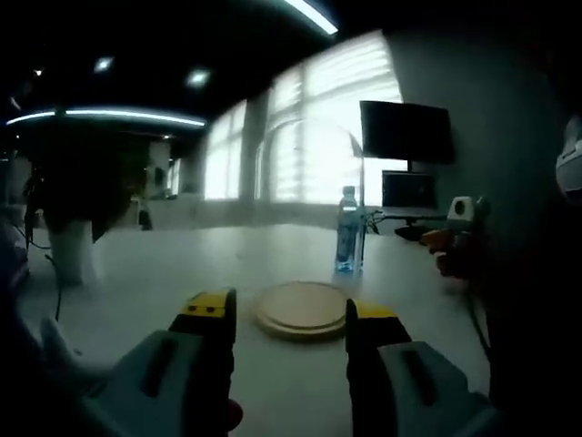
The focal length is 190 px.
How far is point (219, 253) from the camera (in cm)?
56.7
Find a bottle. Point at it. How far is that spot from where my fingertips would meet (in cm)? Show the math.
Where the fingertips would meet: at (290, 287), depth ≈ 12.4 cm
Bottle: at (348, 214), depth ≈ 45.1 cm
Ahead = object depth - fingertip depth = 45.1 - 12.4 = 32.7 cm
Right of the fingertips ≈ 13.4 cm
Down from the fingertips ≈ -4.8 cm
Straight-line distance = sqrt(ahead^2 + right^2 + down^2) = sqrt(32.7^2 + 13.4^2 + (-4.8)^2) = 35.7 cm
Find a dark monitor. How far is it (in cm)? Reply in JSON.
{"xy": [401, 131], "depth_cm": 96.4}
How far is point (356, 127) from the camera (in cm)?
159.6
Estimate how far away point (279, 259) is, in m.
0.557
